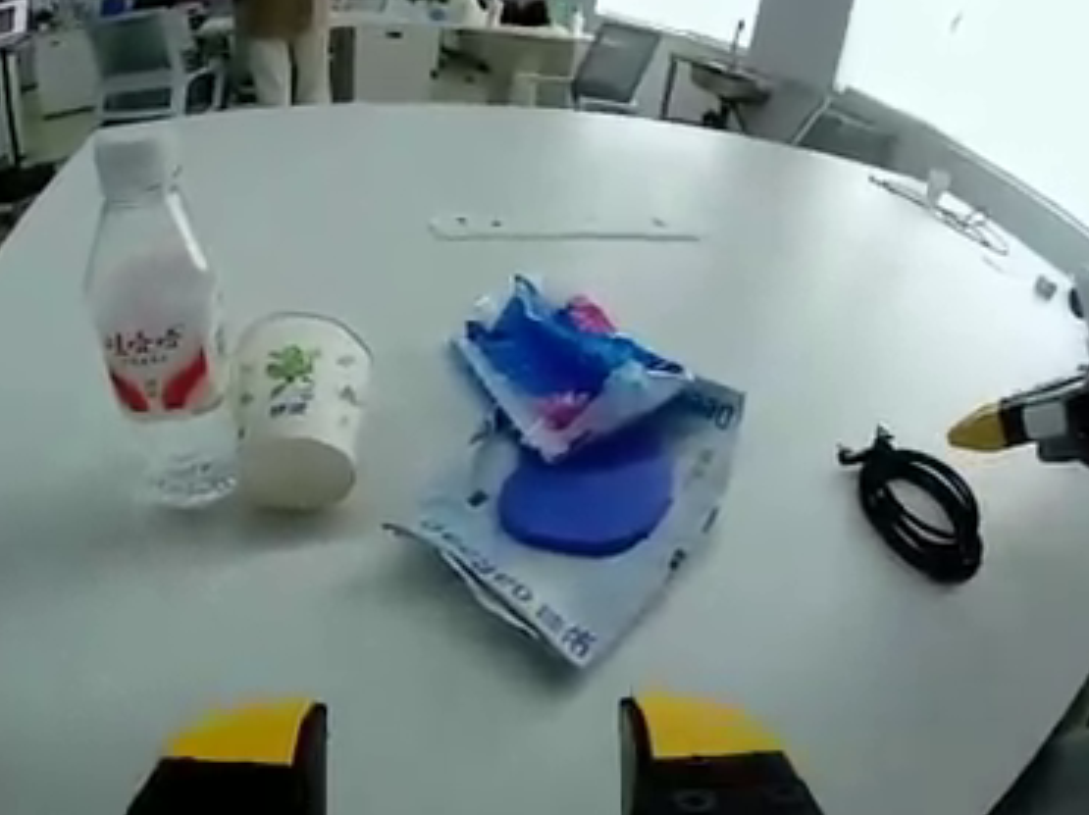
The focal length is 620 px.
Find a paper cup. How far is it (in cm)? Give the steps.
Position in the image: (301, 378)
Edges: (236, 411), (363, 411)
Size in pixels = 363 - 236 = 127 px
True size: about 5.8 cm
Distance from the camera = focal length * true size / size in pixels = 620 * 5.8 / 127 = 28.3 cm
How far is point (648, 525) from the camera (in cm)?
29.1
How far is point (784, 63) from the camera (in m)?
2.417
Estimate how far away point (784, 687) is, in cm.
23.6
